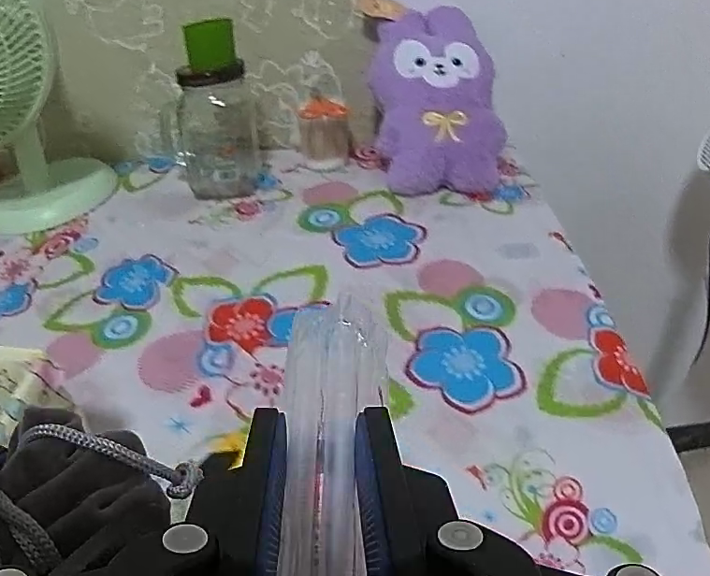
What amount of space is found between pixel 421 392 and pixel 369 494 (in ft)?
0.90

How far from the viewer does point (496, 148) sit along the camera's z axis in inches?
23.18

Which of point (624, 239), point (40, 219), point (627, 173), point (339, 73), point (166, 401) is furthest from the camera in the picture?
point (624, 239)

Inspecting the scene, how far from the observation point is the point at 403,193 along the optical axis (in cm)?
59.8

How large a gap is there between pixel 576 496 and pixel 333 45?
22.25 inches

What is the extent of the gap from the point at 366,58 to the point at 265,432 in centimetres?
63.4

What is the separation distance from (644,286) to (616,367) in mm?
565

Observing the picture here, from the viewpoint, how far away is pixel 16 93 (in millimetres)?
466

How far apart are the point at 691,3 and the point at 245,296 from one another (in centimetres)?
68.0

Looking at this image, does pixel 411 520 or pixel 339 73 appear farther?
pixel 339 73

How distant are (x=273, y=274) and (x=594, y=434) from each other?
0.29 meters

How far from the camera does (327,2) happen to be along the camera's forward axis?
623 millimetres

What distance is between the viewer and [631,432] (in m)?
0.33

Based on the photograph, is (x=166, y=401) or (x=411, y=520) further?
(x=166, y=401)

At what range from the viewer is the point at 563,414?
345mm

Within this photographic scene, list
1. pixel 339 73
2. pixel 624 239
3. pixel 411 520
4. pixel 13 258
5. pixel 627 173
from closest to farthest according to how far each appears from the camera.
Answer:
pixel 411 520
pixel 13 258
pixel 339 73
pixel 627 173
pixel 624 239

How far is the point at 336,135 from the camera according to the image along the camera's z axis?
2.092 ft

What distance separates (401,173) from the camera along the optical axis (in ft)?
1.93

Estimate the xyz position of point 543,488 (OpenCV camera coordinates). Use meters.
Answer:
(0.108, 0.113, 0.302)

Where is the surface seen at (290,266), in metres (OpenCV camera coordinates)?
(-0.056, -0.019, 0.496)

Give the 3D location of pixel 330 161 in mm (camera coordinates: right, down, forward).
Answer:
(-28, -147, 659)

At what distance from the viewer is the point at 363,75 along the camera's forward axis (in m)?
0.68

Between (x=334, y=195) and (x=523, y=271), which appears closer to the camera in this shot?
(x=523, y=271)
